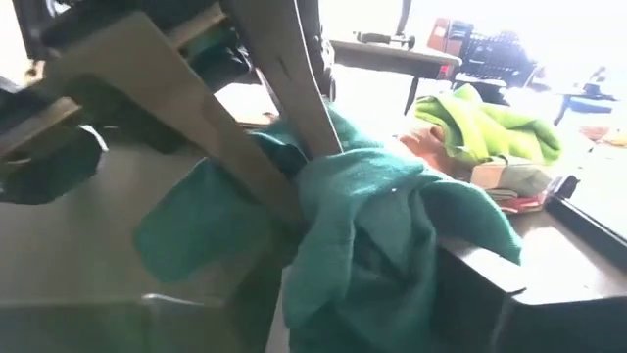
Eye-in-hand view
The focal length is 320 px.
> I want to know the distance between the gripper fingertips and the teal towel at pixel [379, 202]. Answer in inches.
1.0
